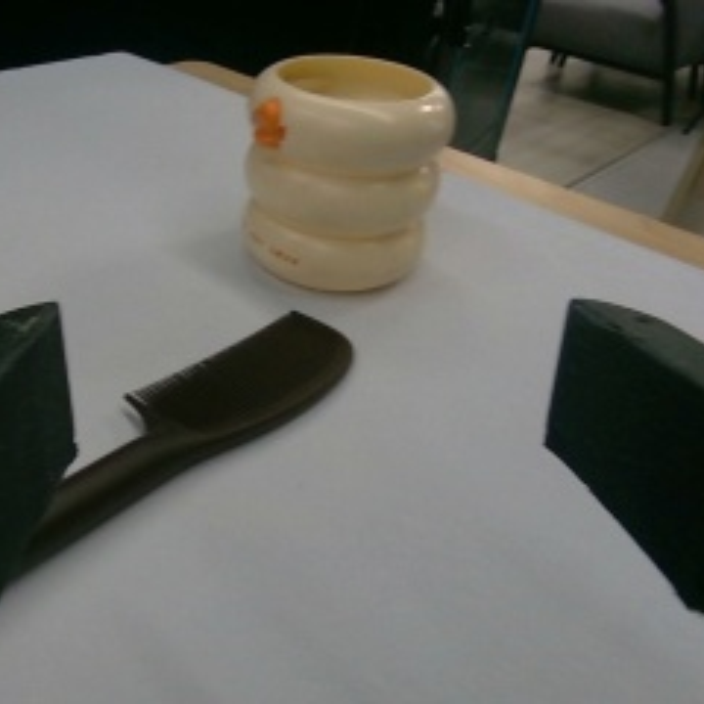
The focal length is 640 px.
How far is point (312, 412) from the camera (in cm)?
26.9
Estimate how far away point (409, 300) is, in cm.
34.1
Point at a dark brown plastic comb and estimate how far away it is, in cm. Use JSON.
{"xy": [247, 388], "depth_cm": 26.8}
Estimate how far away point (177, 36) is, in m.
1.031
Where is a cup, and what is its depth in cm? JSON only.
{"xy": [350, 112], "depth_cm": 27.8}
